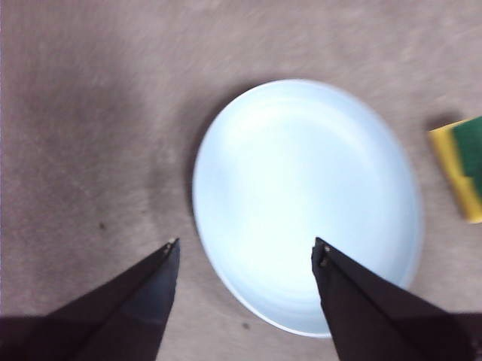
Placing a thin print of this photo face down on a lightbox and looking down through the paper, which side would the sponge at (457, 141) appear on: left or right? Left.
Scanning this image right to left, as in Arabic, would you reach the sponge before or after the centre? Before.
